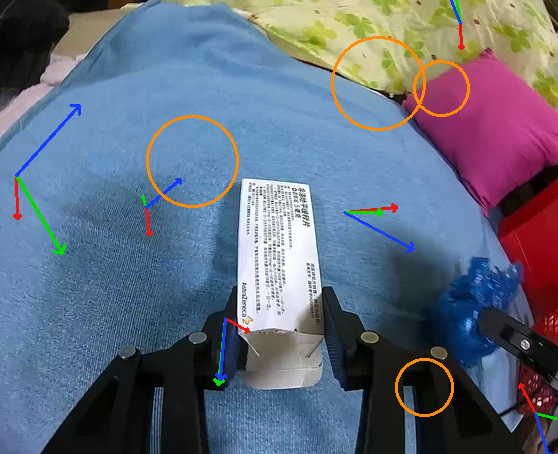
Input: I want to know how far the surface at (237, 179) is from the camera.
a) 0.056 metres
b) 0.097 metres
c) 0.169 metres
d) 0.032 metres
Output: c) 0.169 metres
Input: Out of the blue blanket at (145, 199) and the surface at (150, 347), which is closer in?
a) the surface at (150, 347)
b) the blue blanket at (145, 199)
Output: a) the surface at (150, 347)
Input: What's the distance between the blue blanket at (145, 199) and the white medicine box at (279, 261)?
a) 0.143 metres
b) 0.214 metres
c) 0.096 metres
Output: c) 0.096 metres
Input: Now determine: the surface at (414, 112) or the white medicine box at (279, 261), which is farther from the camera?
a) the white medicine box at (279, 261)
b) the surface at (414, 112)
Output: b) the surface at (414, 112)
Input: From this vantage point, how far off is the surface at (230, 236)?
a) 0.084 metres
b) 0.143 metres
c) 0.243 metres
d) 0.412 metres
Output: b) 0.143 metres
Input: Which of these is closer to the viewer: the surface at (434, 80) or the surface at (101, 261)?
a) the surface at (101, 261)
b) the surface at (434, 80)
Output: a) the surface at (101, 261)
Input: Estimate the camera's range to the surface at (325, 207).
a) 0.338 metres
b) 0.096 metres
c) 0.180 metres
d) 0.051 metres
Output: c) 0.180 metres
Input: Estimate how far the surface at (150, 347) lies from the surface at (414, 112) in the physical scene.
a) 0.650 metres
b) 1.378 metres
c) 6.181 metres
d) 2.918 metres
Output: a) 0.650 metres
